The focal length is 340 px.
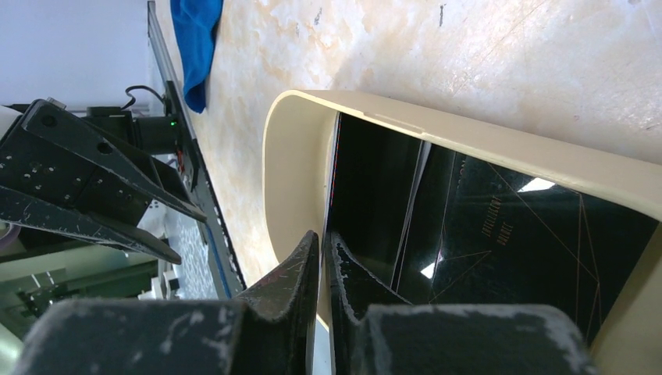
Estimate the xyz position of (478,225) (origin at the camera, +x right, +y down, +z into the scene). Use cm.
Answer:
(5.2, 1.2, 11.8)

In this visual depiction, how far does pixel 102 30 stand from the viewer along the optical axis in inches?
26.25

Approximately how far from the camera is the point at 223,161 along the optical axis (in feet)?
1.331

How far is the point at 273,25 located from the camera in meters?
0.245

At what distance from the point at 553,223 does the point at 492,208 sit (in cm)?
1.9

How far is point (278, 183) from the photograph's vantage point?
0.629ft

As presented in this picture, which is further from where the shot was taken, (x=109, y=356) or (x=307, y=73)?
(x=307, y=73)

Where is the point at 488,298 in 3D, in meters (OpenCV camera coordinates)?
(0.056, 0.039, 0.120)

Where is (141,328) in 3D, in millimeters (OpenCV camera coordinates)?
(-18, 13, 32)

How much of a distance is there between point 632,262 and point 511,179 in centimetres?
3.6

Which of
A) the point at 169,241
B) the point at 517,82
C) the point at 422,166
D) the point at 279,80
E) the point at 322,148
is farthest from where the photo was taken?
the point at 169,241

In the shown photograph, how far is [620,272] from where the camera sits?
3.40 inches

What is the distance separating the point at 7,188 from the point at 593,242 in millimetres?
299

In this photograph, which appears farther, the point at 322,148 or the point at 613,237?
the point at 322,148

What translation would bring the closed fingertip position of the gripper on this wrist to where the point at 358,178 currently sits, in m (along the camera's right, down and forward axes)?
(0.017, -0.026, 0.009)

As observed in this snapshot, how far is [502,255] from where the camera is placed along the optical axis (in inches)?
4.43

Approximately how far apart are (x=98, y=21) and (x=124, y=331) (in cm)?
83.1

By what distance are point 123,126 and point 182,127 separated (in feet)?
0.274

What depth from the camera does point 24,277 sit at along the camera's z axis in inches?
183.66

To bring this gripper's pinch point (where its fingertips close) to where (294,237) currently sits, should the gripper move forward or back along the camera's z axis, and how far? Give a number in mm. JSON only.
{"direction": "forward", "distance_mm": 50}

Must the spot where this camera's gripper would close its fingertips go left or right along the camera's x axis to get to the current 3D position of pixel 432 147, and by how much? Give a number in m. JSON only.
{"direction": "right", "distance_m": 0.043}

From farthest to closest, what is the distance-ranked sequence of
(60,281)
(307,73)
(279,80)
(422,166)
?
(60,281), (279,80), (307,73), (422,166)

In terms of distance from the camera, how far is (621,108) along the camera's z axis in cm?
8.9

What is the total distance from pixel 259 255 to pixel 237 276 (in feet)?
0.324

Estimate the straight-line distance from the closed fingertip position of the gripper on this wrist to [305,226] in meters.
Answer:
0.055

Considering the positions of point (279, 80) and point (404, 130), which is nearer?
point (404, 130)

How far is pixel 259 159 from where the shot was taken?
12.05 inches
